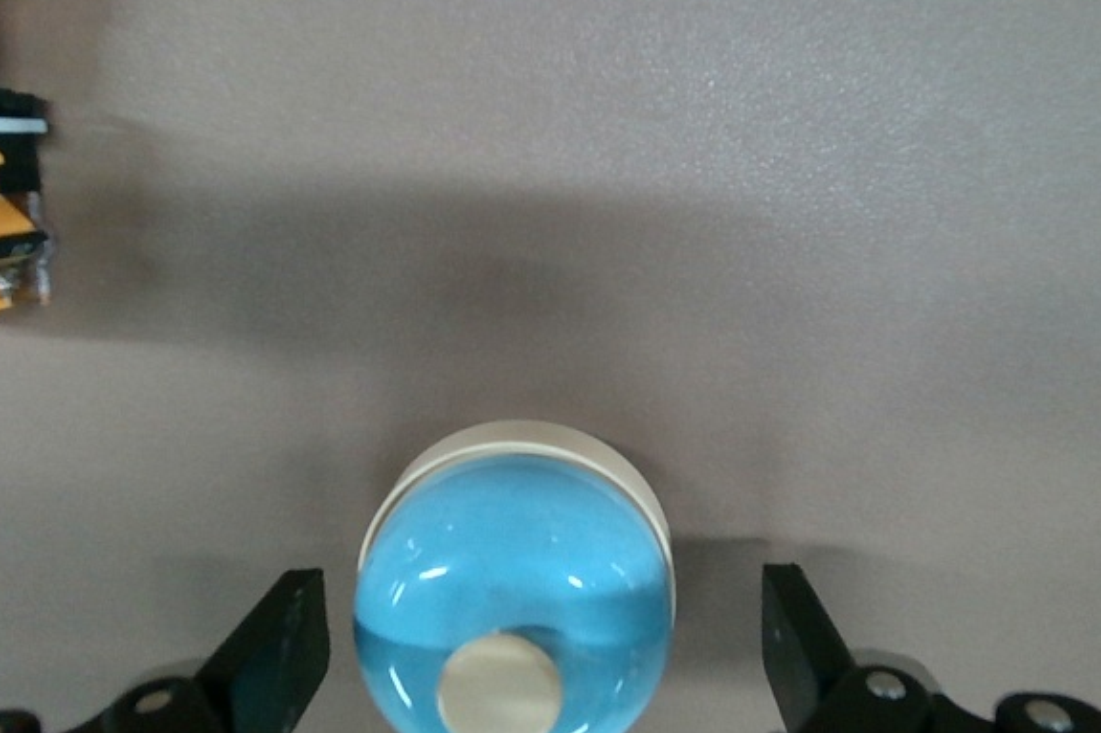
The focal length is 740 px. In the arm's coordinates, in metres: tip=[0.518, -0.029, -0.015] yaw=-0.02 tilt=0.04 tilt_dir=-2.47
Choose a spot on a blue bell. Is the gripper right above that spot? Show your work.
Blue bell: pixel (516, 588)
Spot straight below the gripper: (543, 580)
Error right in the picture ≈ 0.000 m
Error up in the picture ≈ 0.021 m
Picture right, in the arm's axes = (cos(yaw), sin(yaw)) = (cos(-0.02), sin(-0.02)) = (1.000, -0.020)
Picture up, in the arm's axes = (-sin(yaw), cos(yaw)) = (0.020, 1.000)
Move = error right * picture right + error up * picture up = 0.000 * (1.000, -0.020) + 0.021 * (0.020, 1.000) = (0.000, 0.021) m
New position = tip + move = (0.518, -0.029) + (0.000, 0.021) = (0.518, -0.008) m
Length of the move = sqrt(0.000^2 + 0.021^2) = 0.021 m
Lined up (within 0.02 m)? 0.021 >= 0.02, so no
